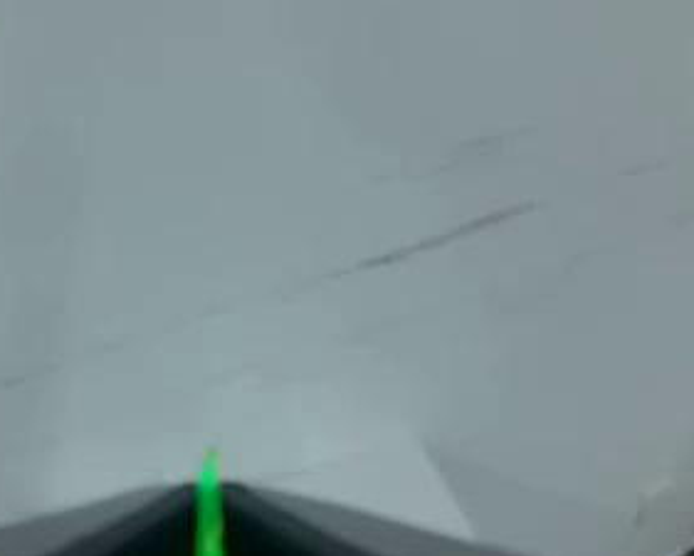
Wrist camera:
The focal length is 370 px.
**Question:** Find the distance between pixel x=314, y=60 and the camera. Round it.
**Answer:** Approx. 54 cm.

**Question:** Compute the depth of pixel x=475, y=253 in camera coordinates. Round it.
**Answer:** Approx. 60 cm.

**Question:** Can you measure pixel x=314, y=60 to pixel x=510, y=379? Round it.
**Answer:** Approx. 59 cm.

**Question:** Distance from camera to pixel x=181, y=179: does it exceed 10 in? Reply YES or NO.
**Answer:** YES.

